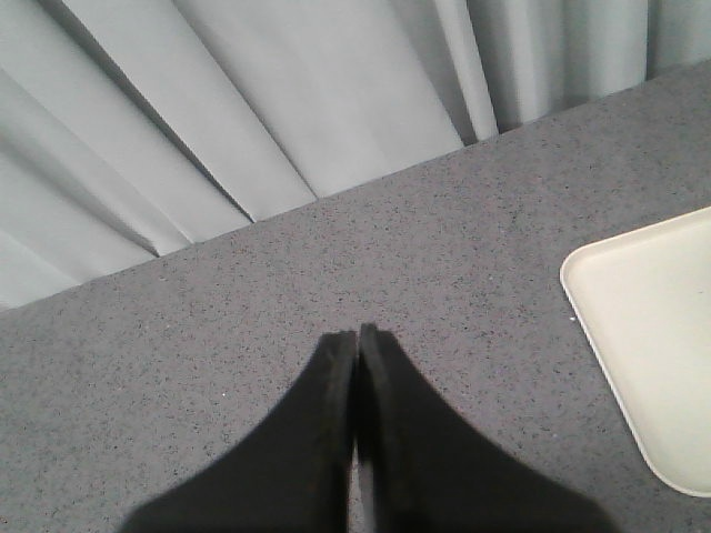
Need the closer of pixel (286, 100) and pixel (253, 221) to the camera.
Pixel (286, 100)

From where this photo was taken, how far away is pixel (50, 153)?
Around 59.2 centimeters

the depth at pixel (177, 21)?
Around 48.4 centimeters

